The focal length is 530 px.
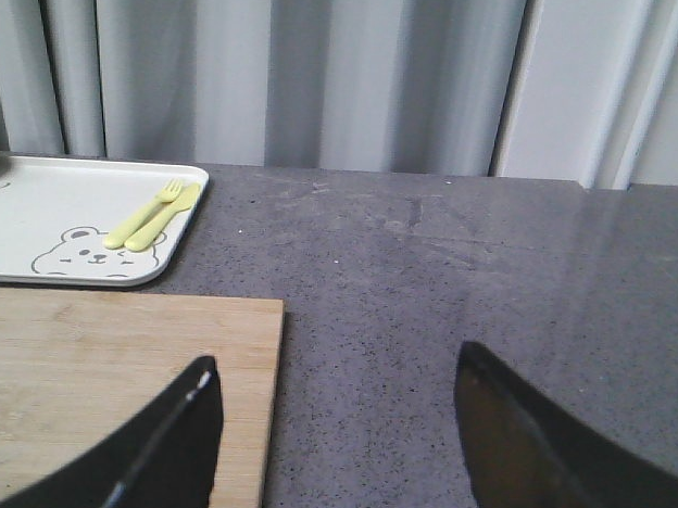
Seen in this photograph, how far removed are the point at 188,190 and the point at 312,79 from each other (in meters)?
0.228

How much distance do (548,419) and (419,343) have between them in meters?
0.369

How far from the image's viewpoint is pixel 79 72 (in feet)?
2.250

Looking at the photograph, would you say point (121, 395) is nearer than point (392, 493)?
No

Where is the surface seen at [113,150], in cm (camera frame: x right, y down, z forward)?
(-31.9, -14.7, 75.4)

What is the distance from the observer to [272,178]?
2.355ft

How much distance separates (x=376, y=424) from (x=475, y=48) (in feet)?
1.700

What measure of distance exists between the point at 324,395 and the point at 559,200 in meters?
0.473

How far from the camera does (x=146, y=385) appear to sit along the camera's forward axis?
0.366m

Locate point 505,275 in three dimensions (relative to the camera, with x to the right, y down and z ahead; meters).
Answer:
(0.169, 0.021, 0.546)

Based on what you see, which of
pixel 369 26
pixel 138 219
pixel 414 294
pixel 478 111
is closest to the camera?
pixel 414 294

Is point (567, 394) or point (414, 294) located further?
point (414, 294)

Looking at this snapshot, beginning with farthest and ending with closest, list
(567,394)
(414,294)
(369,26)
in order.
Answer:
(369,26)
(414,294)
(567,394)

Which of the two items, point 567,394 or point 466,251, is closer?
point 567,394

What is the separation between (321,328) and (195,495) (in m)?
0.362

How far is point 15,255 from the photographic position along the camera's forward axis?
0.513 metres

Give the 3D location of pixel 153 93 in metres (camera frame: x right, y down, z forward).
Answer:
(-0.254, -0.220, 0.731)

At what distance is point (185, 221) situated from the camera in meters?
0.573

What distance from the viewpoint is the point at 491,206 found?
2.238 feet

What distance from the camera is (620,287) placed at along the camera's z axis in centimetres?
54.0

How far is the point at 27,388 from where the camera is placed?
357mm

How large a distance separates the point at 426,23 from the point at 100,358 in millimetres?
545

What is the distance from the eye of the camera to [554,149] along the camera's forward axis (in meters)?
0.741
